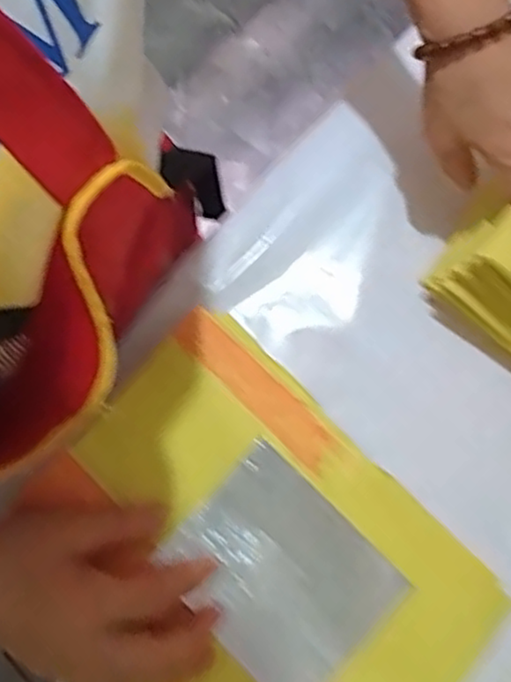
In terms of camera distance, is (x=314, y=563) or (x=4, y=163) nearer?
(x=4, y=163)

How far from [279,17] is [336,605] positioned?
52.92 inches

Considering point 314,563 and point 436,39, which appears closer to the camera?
point 436,39

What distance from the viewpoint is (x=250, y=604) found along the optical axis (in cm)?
39.7

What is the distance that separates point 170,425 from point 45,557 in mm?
90

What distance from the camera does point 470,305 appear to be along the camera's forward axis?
0.423 meters

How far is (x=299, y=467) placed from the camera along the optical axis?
0.399 m

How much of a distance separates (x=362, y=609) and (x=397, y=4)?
136.4 cm

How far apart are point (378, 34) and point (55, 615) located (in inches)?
54.54

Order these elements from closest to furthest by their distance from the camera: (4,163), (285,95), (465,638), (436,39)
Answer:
(4,163), (436,39), (465,638), (285,95)

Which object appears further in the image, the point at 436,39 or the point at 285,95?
the point at 285,95

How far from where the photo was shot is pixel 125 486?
40.3 centimetres

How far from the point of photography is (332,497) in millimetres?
397

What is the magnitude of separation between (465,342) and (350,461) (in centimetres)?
12.4

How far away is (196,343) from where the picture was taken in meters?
0.409

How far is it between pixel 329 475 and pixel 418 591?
0.071 meters

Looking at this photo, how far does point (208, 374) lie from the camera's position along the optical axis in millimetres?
409

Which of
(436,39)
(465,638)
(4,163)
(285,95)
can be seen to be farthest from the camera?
(285,95)

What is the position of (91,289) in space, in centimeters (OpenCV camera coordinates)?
(-5.5, -1.8, 23.4)

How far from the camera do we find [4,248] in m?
0.208

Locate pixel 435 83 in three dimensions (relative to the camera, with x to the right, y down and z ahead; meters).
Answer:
(0.094, -0.135, 0.353)

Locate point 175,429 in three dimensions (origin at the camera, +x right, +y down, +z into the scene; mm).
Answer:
(-45, 46, 409)

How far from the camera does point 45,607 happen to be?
360 mm
